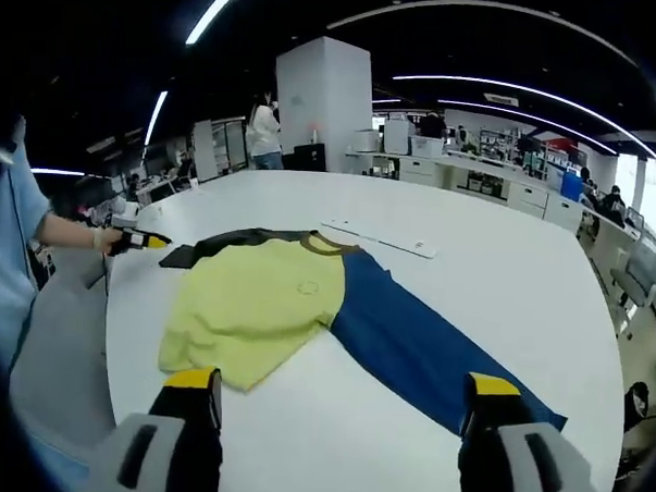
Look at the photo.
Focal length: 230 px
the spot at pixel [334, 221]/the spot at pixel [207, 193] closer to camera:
The spot at pixel [334, 221].
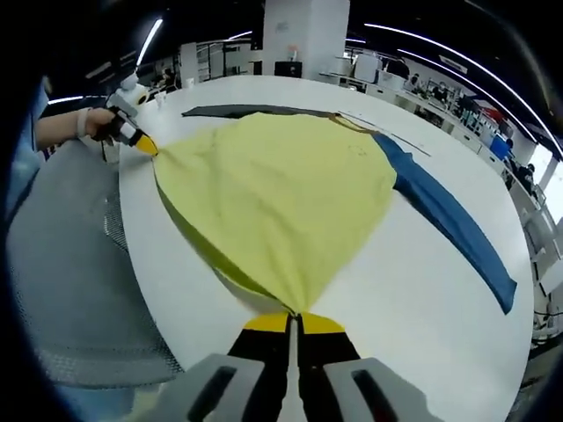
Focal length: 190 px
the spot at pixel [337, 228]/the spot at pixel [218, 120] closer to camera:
The spot at pixel [337, 228].
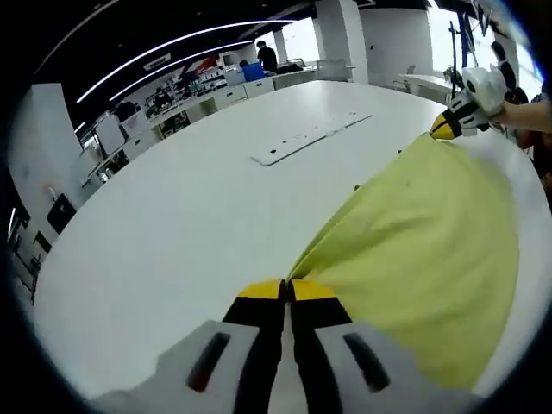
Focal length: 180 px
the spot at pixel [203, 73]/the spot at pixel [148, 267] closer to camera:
The spot at pixel [148, 267].
